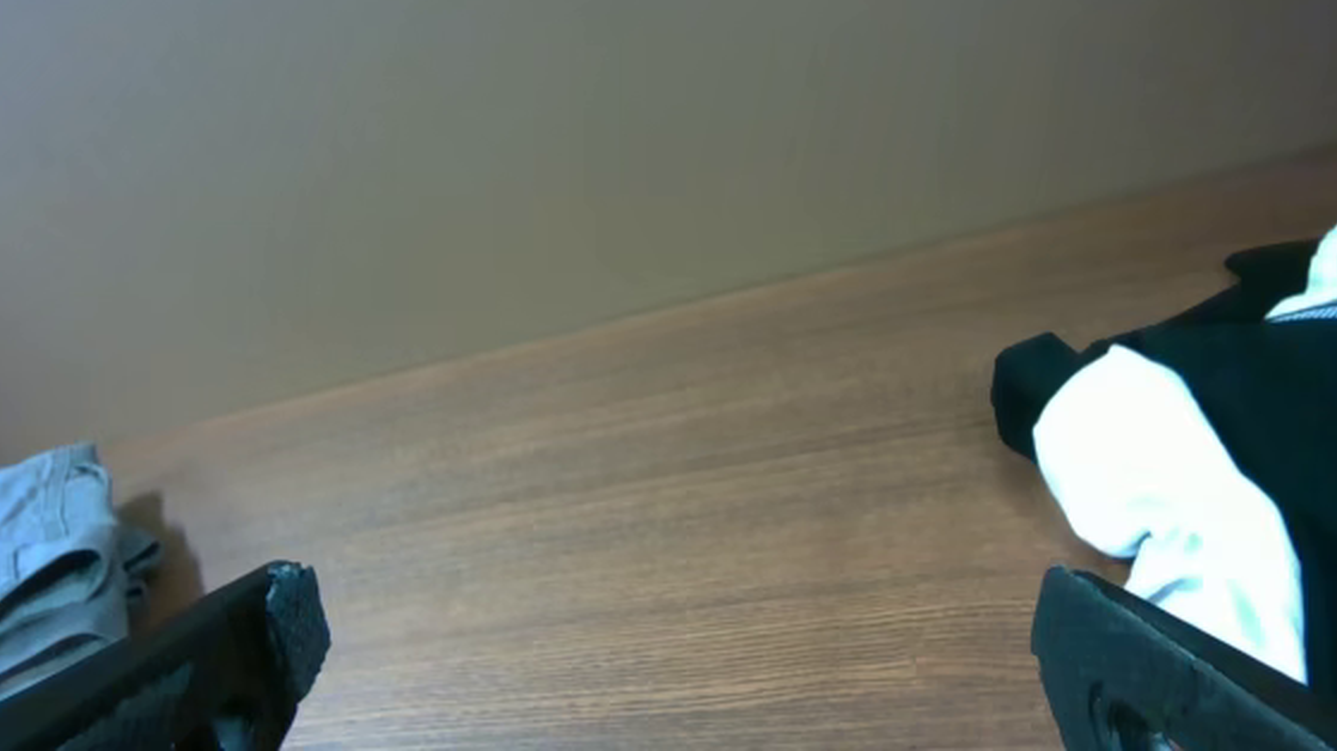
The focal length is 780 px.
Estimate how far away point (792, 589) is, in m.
0.34
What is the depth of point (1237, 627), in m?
0.23
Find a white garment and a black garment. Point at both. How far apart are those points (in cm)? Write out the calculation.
White garment: pixel (1161, 503), depth ≈ 28.3 cm
Black garment: pixel (1321, 395), depth ≈ 31.9 cm
Offset across the image ≈ 9.6 cm
Depth offset = 31.9 − 28.3 = 3.6 cm
Distance = √(offset across the image² + depth offset²) = √(9.6² + 3.6²) = 10.3 cm
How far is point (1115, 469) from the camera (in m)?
0.30
